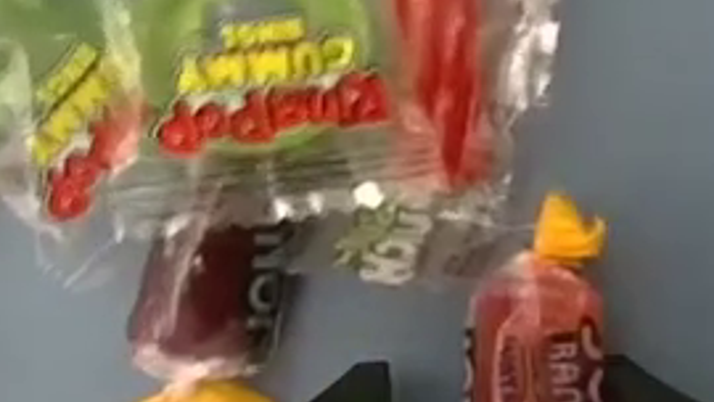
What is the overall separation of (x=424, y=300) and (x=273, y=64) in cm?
3.5

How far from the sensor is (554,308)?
3.88 inches

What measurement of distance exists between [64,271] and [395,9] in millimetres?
56

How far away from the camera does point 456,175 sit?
4.06 inches

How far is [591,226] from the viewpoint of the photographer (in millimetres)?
105

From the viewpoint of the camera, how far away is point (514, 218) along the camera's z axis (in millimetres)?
109

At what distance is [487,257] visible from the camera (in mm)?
106

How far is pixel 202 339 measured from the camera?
4.17 inches

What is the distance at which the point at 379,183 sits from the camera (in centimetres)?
10.1

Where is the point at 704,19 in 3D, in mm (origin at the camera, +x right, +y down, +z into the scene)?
(45, -23, 109)

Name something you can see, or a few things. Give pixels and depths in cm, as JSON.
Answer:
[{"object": "dark red candy", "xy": [202, 294], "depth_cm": 10.5}]

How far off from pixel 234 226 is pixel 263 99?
0.016 meters

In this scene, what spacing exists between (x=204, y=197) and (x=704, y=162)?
0.062m

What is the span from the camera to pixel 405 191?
10.2 centimetres

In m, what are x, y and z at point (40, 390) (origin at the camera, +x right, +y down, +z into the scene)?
(-0.042, 0.025, 0.115)
